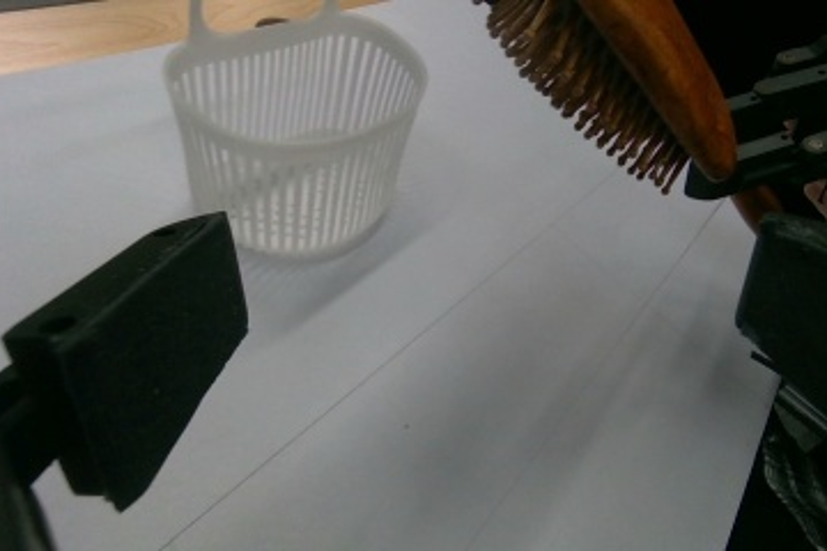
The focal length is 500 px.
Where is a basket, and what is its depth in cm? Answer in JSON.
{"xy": [295, 92], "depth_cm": 31.7}
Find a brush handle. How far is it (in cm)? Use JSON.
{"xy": [644, 28], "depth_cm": 12.8}
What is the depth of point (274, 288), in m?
0.281
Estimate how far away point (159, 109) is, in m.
0.336
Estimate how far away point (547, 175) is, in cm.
42.6
